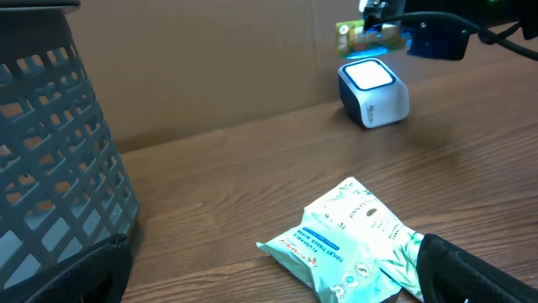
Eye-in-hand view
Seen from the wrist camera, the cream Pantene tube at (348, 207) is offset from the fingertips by 8.5 centimetres right.
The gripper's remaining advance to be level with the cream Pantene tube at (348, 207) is 16.6 centimetres.
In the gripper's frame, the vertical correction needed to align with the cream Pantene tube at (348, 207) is 10.9 centimetres down.
